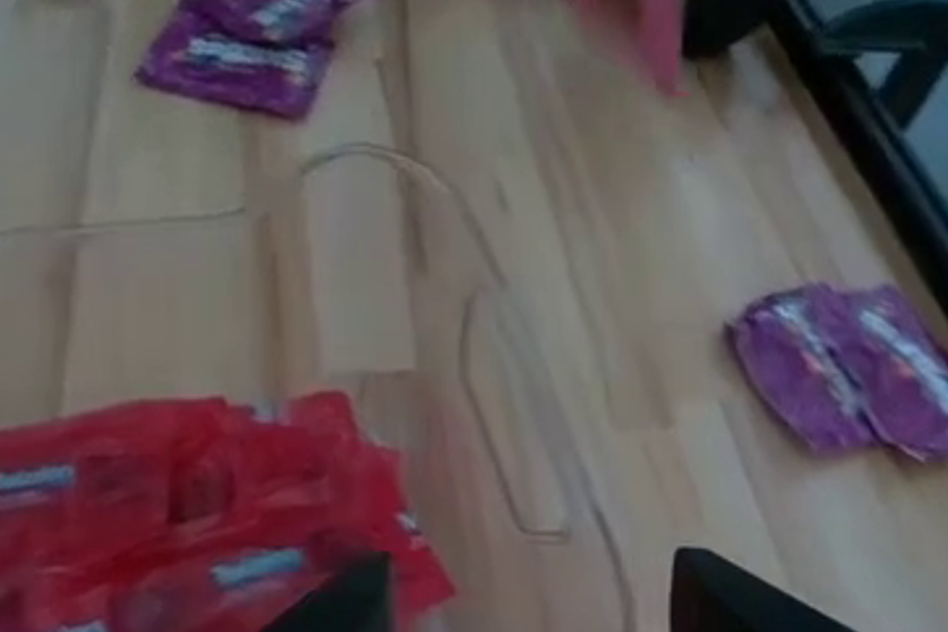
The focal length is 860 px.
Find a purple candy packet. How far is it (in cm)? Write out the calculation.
Location: (278, 6)
Endpoints: (184, 5), (353, 5)
Apparent span = 353 - 184 = 169 px
Real span ~ 8.7 cm
Depth = focal length * real span / apparent span = 860 * 8.7 / 169 = 44.3 cm
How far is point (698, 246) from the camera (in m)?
0.40
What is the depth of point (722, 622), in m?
0.09
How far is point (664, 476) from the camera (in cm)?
32.0
